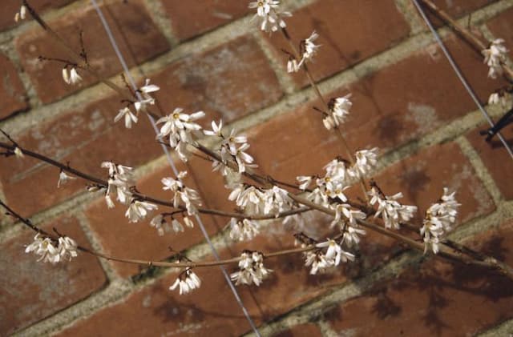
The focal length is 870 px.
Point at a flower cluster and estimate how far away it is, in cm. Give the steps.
Location: (339, 178)
Edge pixels: (308, 196), (377, 154)
Size in the image = √((377 - 308)² + (196 - 154)²) = 81 px
Physical size ≈ 6.0 cm
Distance from the camera = focal length · physical size / size in the image = 870 · 6.0 / 81 = 64.4 cm
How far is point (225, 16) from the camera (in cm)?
73.1
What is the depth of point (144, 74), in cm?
72.0
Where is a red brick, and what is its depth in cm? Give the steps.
Location: (373, 114)
Edge pixels: (256, 159), (484, 68)
Size in the image = √((484 - 256)² + (159 - 68)²) = 245 px
Physical size ≈ 20.4 cm
Distance from the camera = focal length · physical size / size in the image = 870 · 20.4 / 245 = 72.4 cm
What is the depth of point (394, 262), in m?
0.71
